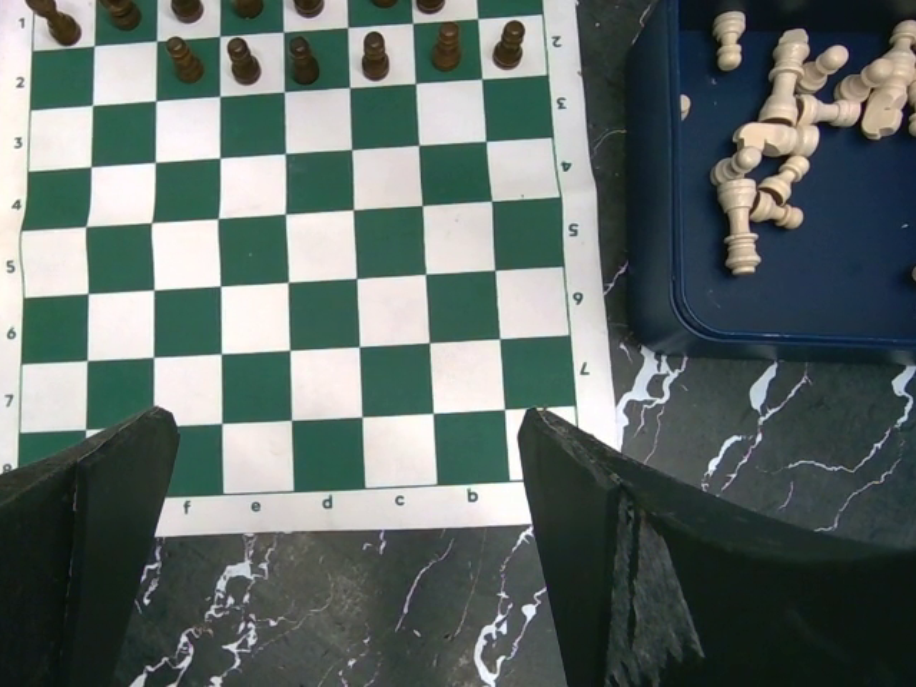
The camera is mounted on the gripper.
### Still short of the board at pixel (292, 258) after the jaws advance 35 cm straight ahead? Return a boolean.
false

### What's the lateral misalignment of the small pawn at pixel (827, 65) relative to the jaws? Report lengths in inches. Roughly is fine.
I'd say 10 in right.

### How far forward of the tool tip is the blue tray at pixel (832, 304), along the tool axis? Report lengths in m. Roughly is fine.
Estimated 0.14 m.

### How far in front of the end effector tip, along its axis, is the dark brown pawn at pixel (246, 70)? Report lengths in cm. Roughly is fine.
26 cm from the fingertips.

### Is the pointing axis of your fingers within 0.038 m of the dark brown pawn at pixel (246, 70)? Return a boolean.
false

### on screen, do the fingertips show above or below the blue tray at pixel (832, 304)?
The fingertips appear below the blue tray at pixel (832, 304) in the picture.

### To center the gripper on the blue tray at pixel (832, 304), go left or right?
Easy: right.

